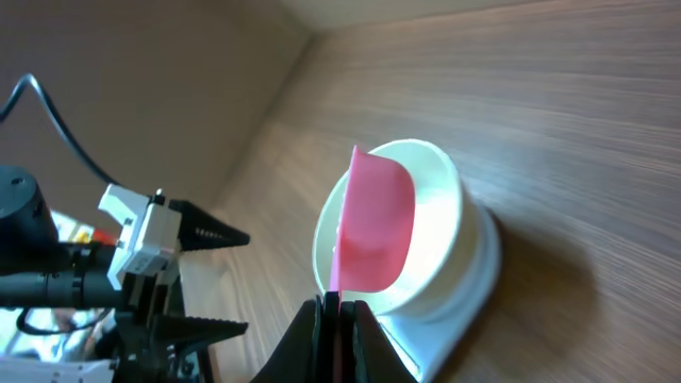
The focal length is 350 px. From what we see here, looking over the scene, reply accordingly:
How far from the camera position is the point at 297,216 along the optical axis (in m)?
0.62

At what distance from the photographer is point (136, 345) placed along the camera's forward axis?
29.0cm

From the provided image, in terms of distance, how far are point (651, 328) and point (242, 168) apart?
0.88 m

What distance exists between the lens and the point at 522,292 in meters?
0.29

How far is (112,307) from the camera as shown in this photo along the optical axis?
29.1 cm

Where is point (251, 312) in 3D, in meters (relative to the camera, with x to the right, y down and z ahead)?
(-0.150, 0.214, 0.607)

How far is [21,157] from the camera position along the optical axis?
0.83 meters

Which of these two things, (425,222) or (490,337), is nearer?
(490,337)

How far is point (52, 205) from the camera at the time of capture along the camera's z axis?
889mm

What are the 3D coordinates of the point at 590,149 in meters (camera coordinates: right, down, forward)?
(0.222, -0.036, 0.300)

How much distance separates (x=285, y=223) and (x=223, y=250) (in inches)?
9.90

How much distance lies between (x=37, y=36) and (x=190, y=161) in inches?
16.44

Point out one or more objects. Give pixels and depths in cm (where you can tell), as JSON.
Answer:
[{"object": "bowl", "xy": [436, 213], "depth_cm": 33.7}, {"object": "scoop", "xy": [375, 230]}]

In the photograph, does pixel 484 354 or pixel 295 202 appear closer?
pixel 484 354

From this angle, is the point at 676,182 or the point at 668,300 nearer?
the point at 668,300

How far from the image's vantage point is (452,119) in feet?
1.44

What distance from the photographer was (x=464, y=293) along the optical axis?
0.30m

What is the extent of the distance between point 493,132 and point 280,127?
591 millimetres
